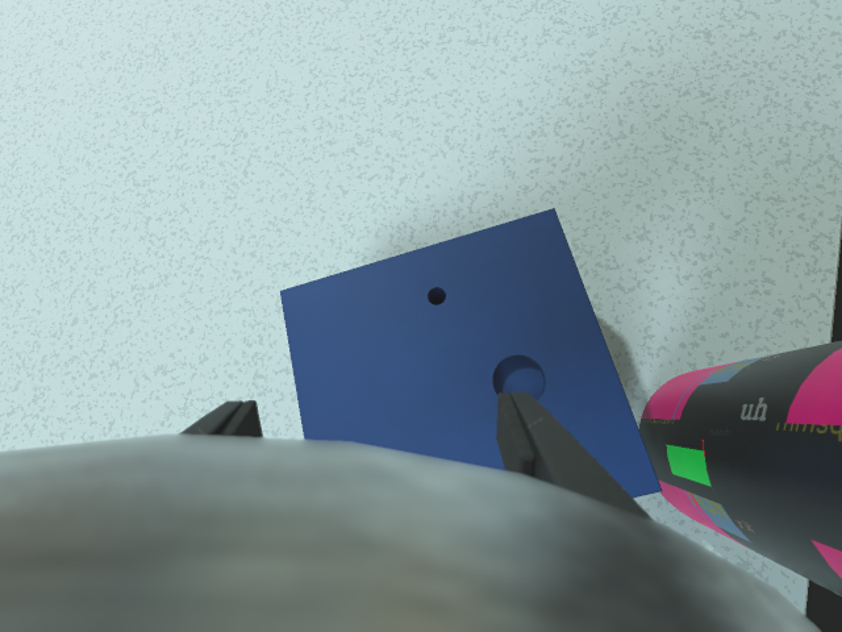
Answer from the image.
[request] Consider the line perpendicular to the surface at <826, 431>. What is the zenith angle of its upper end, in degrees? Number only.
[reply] 90
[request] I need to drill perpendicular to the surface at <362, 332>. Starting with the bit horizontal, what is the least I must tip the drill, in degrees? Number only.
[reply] 90
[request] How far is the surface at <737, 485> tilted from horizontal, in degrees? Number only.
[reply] 90
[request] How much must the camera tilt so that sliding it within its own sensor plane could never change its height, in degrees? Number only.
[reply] 16
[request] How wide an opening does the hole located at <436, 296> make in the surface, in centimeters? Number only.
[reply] 0.7
